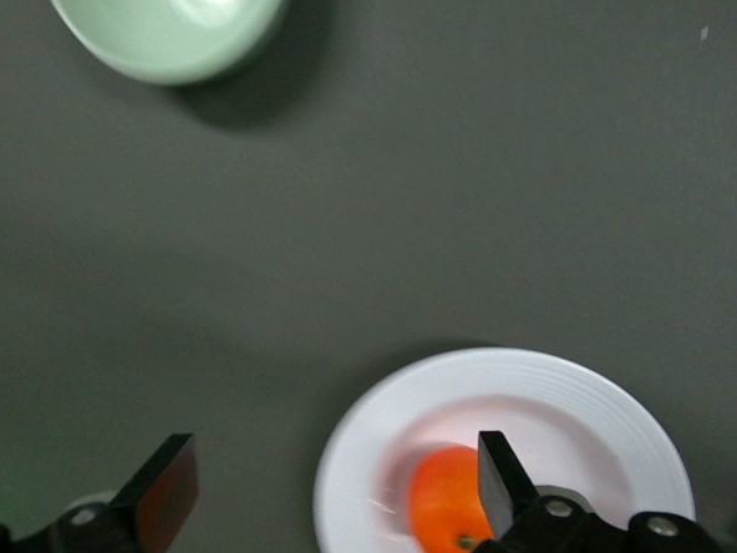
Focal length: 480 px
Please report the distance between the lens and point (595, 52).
27.6 centimetres
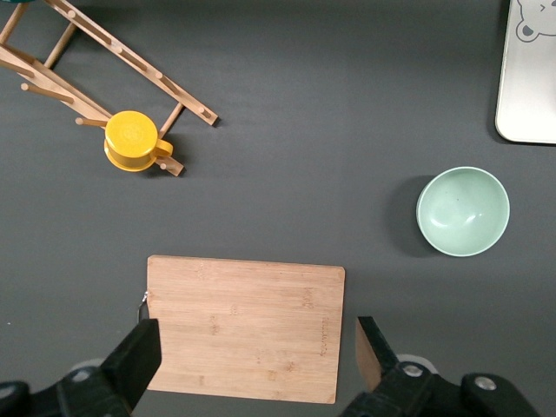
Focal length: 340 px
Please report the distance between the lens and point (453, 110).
53.8 centimetres
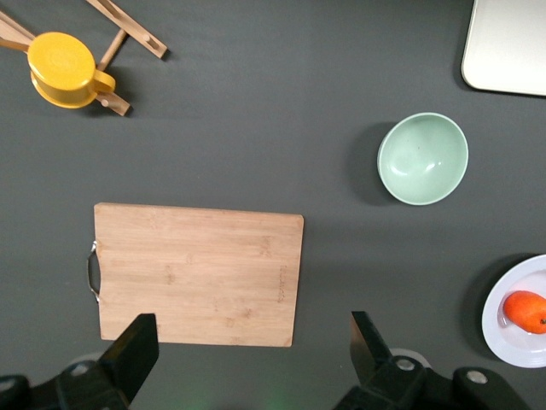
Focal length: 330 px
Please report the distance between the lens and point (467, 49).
50.1 centimetres
